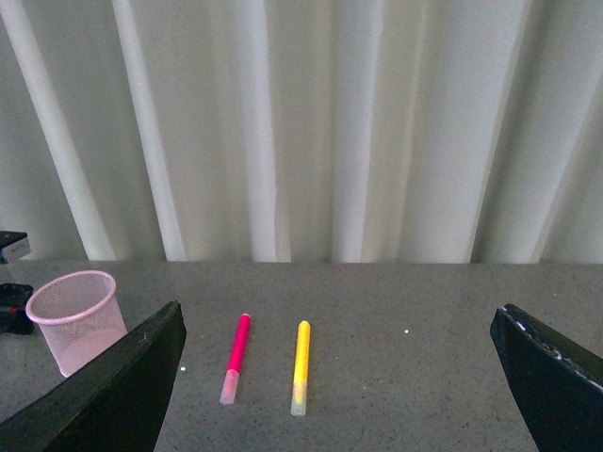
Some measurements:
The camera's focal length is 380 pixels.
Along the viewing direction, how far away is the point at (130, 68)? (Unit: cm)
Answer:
49.1
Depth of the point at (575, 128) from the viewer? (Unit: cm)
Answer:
52.0
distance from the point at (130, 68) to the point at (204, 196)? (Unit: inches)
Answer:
8.6
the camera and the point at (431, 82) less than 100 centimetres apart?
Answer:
yep
